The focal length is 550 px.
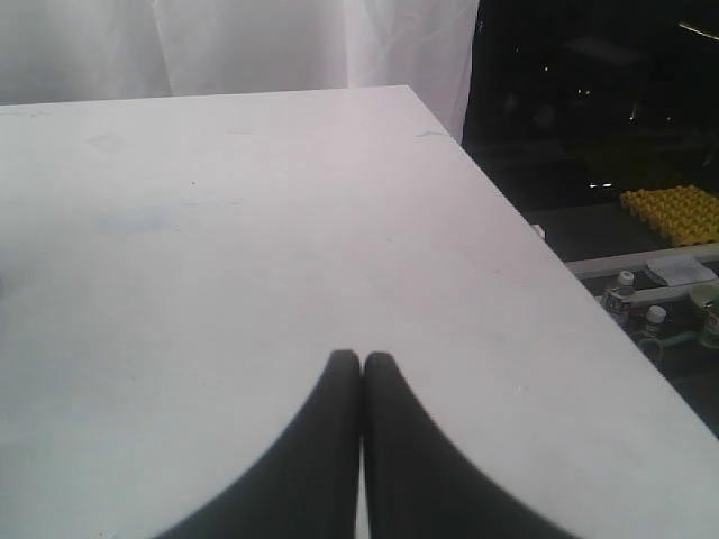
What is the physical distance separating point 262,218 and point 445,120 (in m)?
0.50

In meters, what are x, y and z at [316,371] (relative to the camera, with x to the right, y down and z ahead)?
(-0.026, 0.076, 0.337)

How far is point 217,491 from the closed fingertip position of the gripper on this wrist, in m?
0.19

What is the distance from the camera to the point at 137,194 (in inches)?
19.94

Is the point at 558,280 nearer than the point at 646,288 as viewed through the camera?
Yes

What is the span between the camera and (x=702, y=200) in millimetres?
1764

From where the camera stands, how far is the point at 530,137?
2144 mm

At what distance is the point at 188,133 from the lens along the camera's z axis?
0.62m

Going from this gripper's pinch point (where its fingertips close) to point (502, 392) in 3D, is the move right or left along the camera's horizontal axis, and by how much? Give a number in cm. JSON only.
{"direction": "right", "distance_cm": 8.5}

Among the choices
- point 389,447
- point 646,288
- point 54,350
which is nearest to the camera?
point 389,447

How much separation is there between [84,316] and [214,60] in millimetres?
479

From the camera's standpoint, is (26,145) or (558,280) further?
(26,145)

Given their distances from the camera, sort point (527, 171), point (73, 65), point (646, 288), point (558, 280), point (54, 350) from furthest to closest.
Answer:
point (527, 171) → point (646, 288) → point (73, 65) → point (558, 280) → point (54, 350)

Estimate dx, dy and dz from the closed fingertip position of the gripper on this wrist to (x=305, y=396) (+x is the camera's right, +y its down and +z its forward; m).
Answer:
(-0.030, 0.055, 0.201)

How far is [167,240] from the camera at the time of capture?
44.8cm

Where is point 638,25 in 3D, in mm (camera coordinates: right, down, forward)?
(1090, -862, 2174)

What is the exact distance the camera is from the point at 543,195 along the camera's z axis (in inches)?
69.66

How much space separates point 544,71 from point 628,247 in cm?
93.7

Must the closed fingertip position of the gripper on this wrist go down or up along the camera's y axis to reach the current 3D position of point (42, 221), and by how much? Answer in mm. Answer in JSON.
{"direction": "up", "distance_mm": 53}

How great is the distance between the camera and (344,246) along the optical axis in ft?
1.46

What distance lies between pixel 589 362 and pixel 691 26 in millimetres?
2417

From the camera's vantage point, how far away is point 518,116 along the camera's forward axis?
2260mm

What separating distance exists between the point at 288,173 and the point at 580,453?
0.36 m

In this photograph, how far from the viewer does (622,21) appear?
7.064ft

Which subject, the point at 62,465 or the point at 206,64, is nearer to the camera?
the point at 62,465

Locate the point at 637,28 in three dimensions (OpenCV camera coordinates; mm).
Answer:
(1090, -852, 2182)

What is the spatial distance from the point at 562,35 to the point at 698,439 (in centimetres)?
212.3
